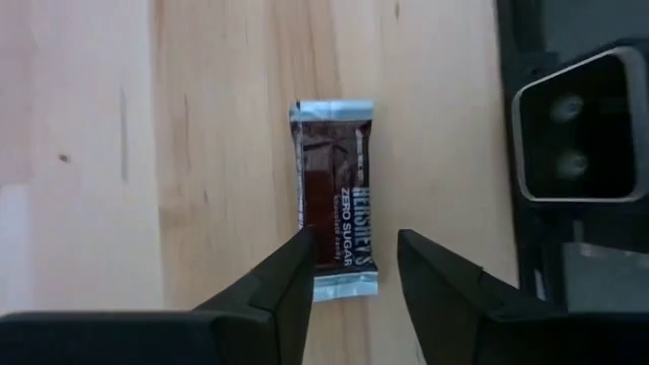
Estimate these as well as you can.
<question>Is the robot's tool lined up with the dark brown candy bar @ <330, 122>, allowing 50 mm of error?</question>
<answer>yes</answer>
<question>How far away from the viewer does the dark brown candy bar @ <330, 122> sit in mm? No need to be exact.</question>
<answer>The dark brown candy bar @ <330, 122> sits about 122 mm away.</answer>
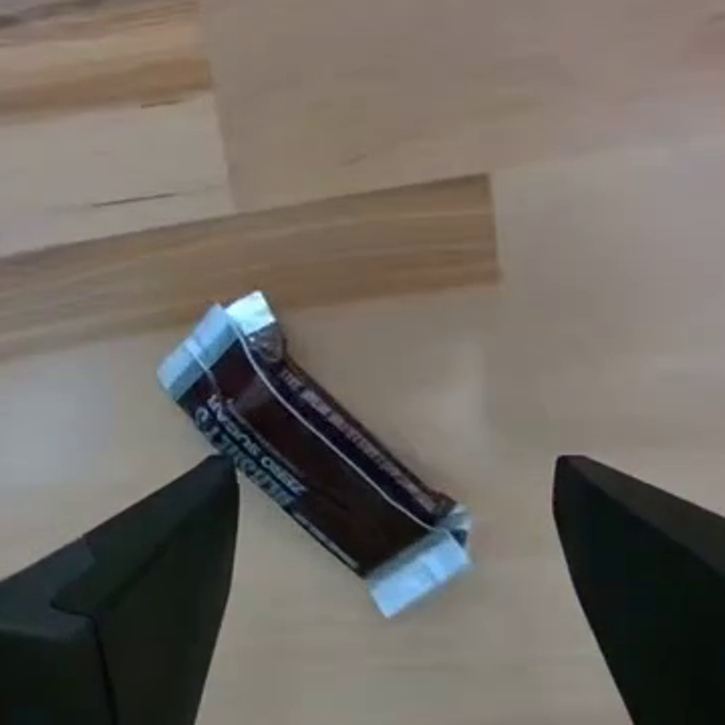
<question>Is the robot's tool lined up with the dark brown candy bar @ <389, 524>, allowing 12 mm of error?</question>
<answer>no</answer>
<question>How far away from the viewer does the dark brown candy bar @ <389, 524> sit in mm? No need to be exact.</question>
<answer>The dark brown candy bar @ <389, 524> sits about 140 mm away.</answer>
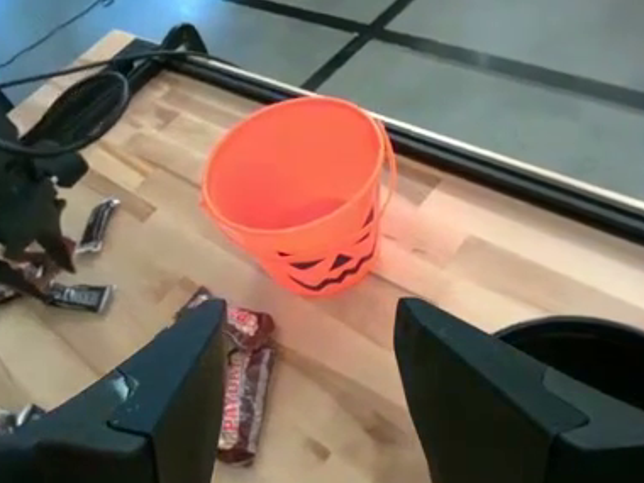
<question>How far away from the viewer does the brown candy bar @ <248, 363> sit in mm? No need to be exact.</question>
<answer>The brown candy bar @ <248, 363> sits about 446 mm away.</answer>
